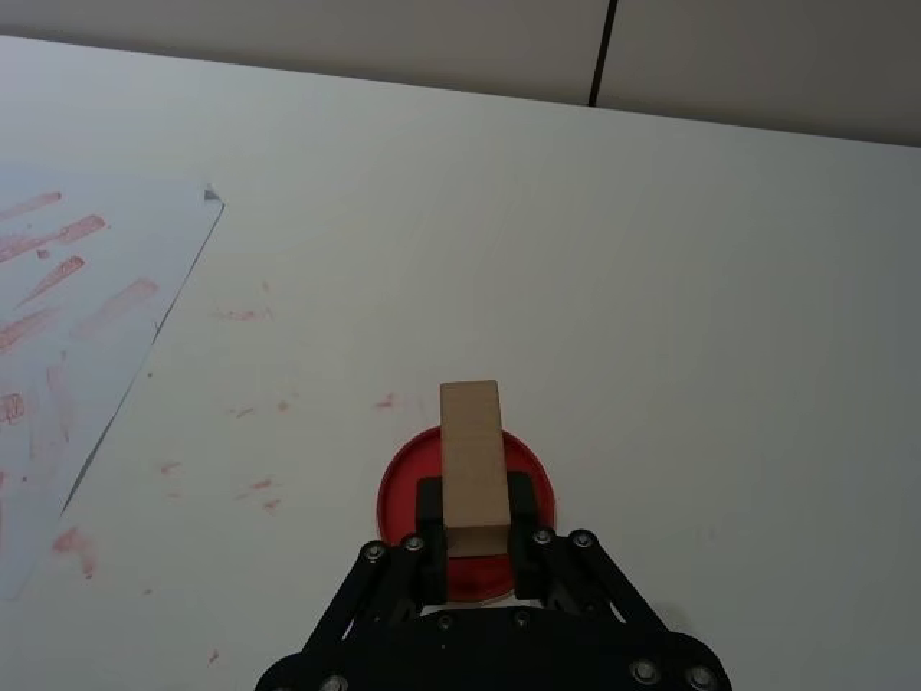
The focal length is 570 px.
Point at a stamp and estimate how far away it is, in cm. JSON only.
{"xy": [471, 467], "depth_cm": 16.2}
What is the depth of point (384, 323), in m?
0.26
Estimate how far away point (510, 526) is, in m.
0.15
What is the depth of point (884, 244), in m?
0.28
